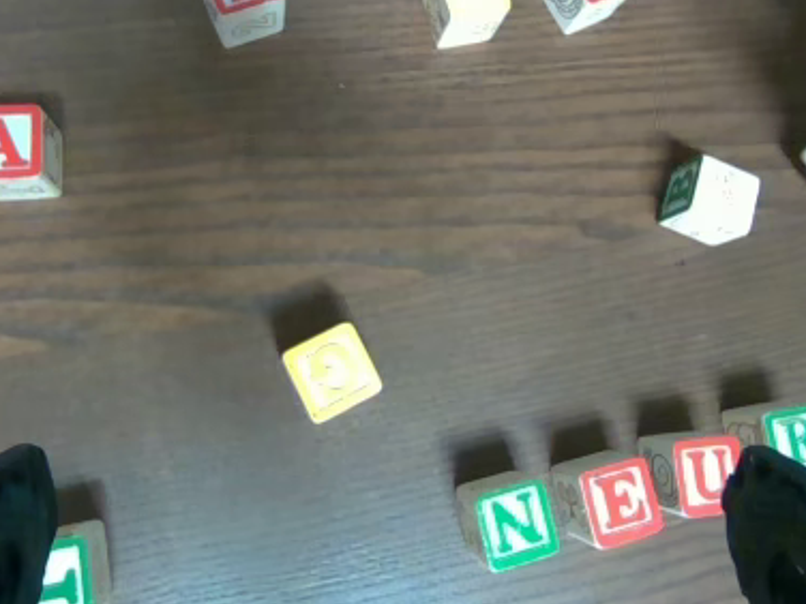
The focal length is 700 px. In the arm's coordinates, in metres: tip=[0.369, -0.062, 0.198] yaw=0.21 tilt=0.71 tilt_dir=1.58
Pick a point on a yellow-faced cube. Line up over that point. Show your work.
Yellow-faced cube: pixel (333, 375)
Where the gripper would land: (293, 434)
Offset right in the image ~ 0.013 m
Offset up in the image ~ 0.023 m
Image right, in the arm's axes = (cos(yaw), sin(yaw)) = (cos(0.21), sin(0.21)) = (0.978, 0.208)
Image up, in the arm's axes = (-sin(yaw), cos(yaw)) = (-0.208, 0.978)
Move = offset right * image right + offset up * image up = 0.013 * (0.978, 0.208) + 0.023 * (-0.208, 0.978) = (0.008, 0.025) m
Goal = tip + move = (0.369, -0.062) + (0.008, 0.025) = (0.377, -0.037) m
Length of the move = sqrt(0.008**2 + 0.025**2) = 0.026 m
Lined up already (within 0.02 m)? 0.026 >= 0.02, so no
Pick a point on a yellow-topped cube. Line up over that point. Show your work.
Yellow-topped cube: pixel (468, 1)
Where the gripper would land: (293, 434)
Offset right in the image ~ 0.067 m
Offset up in the image ~ 0.187 m
Image right, in the arm's axes = (cos(yaw), sin(yaw)) = (cos(0.21), sin(0.21)) = (0.978, 0.208)
Image up, in the arm's axes = (-sin(yaw), cos(yaw)) = (-0.208, 0.978)
Move = offset right * image right + offset up * image up = 0.067 * (0.978, 0.208) + 0.187 * (-0.208, 0.978) = (0.027, 0.197) m
Goal = tip + move = (0.369, -0.062) + (0.027, 0.197) = (0.396, 0.135) m
Length of the move = sqrt(0.027**2 + 0.197**2) = 0.199 m
Lined up already (within 0.02 m)? 0.199 >= 0.02, so no
